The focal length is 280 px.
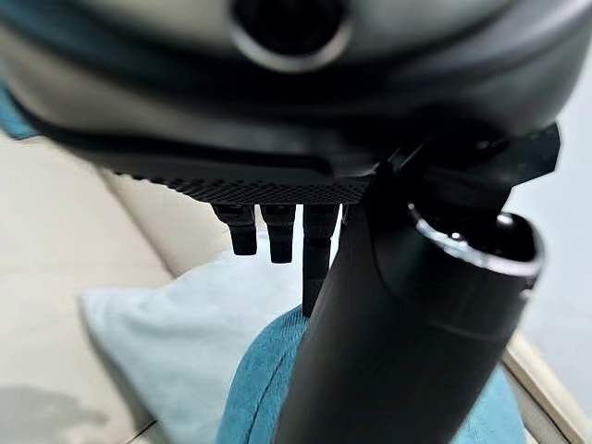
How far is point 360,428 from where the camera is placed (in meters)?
0.07

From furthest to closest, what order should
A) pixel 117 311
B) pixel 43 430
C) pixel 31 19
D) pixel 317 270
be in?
1. pixel 117 311
2. pixel 43 430
3. pixel 317 270
4. pixel 31 19

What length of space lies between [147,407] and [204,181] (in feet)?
1.16

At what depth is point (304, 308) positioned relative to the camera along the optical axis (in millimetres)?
164

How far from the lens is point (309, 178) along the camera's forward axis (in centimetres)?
6.8

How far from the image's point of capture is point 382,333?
0.205ft

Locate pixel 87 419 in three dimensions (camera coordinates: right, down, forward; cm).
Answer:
(-21.4, 17.9, 26.7)

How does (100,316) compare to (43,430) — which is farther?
(100,316)

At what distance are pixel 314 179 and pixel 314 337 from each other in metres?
0.04

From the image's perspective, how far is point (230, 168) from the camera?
64 mm

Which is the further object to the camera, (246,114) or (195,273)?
(195,273)

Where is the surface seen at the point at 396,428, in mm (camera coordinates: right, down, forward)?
(21, 48, 69)

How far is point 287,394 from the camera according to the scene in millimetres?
96

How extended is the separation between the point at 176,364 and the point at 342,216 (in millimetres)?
262

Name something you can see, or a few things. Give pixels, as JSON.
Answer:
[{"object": "grey cushion", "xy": [185, 324]}]

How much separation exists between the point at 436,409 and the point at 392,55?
7.4cm

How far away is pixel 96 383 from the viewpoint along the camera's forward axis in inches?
11.48

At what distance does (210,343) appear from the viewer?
0.974 ft
